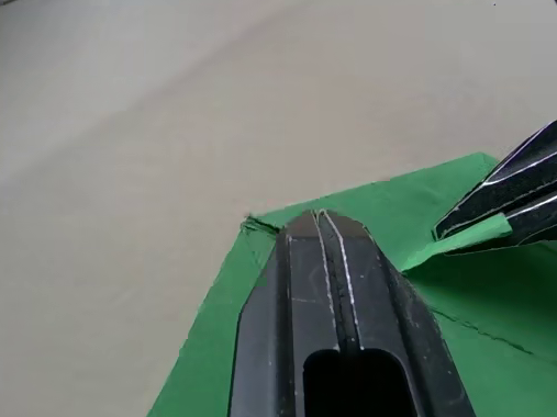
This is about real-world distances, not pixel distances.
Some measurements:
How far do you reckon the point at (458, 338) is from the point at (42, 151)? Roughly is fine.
Around 11 centimetres
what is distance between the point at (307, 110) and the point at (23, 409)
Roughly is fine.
Around 11 centimetres
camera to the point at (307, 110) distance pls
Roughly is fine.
Around 14 centimetres
